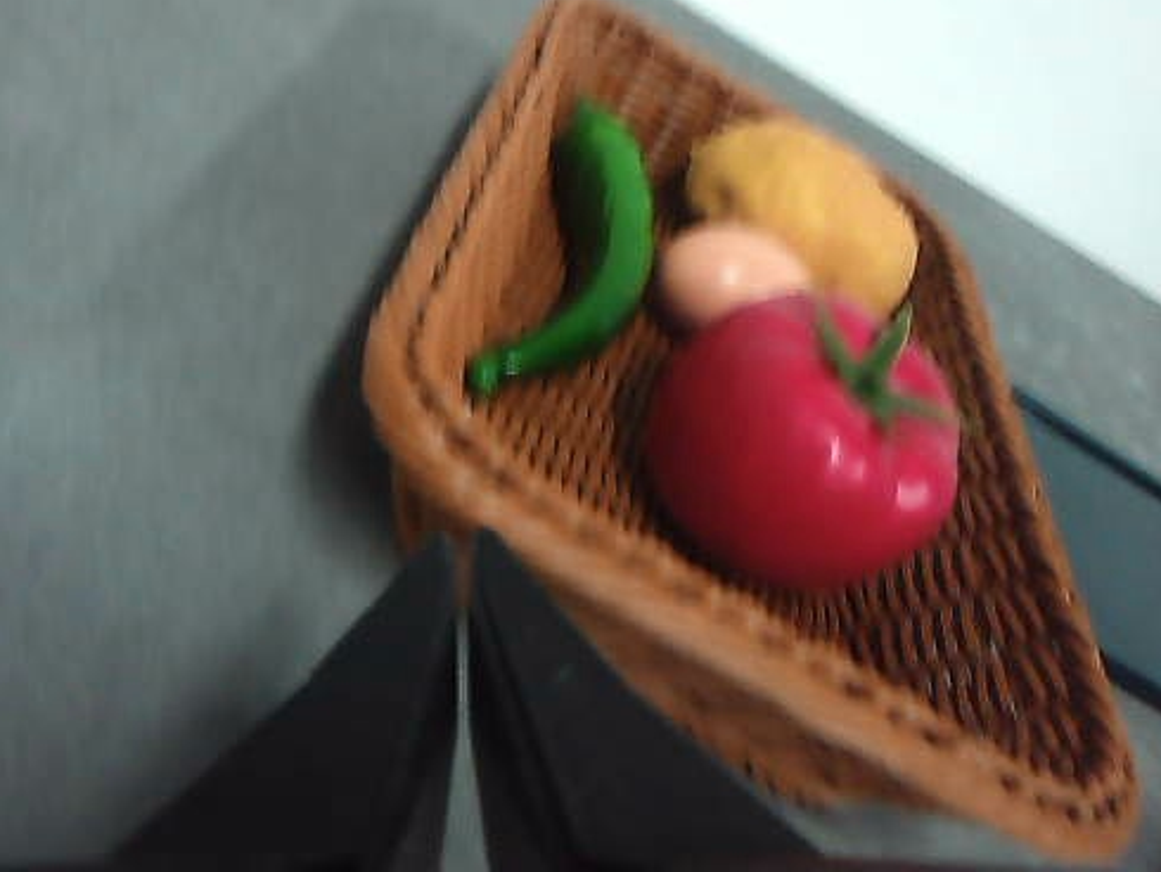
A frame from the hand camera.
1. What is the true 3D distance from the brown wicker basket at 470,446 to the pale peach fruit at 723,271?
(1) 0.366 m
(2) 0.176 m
2
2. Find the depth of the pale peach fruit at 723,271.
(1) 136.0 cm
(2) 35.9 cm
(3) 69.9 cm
2
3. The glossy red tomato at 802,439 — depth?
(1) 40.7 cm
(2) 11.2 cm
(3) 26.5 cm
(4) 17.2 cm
3
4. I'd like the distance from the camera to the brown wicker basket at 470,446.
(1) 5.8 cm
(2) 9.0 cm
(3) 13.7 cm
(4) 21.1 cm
4
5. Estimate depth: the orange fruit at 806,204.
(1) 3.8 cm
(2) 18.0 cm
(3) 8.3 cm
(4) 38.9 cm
4
